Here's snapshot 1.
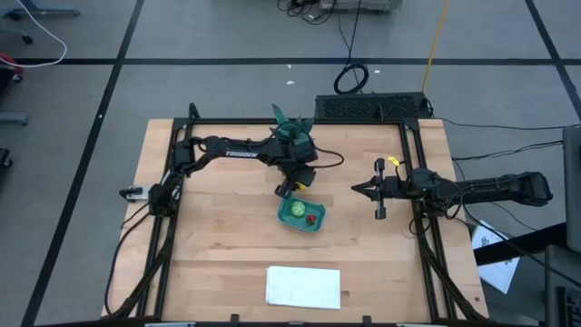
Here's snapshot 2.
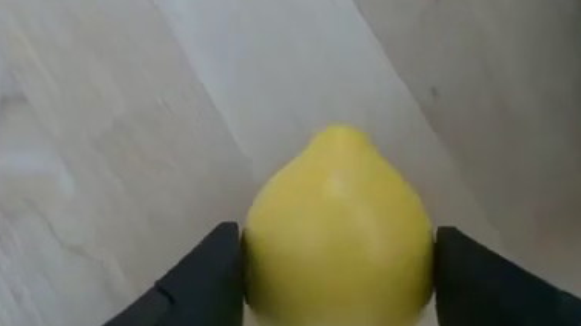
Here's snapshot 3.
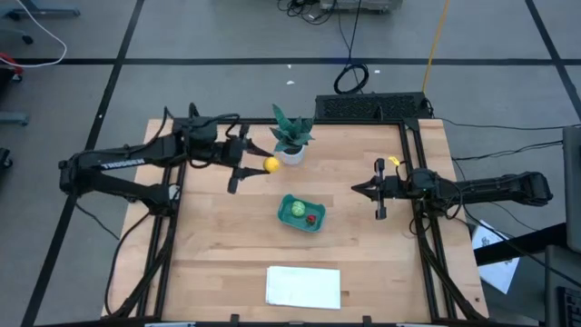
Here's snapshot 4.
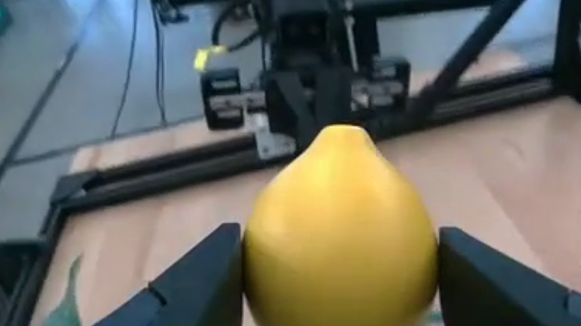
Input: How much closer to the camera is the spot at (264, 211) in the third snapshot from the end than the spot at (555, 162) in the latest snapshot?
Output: 48.9 centimeters
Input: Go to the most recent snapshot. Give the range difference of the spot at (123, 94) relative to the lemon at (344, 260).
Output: 295.1 centimeters
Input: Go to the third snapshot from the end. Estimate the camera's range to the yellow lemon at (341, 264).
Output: 9.0 centimeters
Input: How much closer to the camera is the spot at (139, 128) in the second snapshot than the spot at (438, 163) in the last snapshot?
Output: 48.9 centimeters
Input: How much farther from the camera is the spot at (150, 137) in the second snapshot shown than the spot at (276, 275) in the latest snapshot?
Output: 4.6 centimeters
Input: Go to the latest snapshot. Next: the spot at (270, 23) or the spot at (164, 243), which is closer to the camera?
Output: The spot at (270, 23)
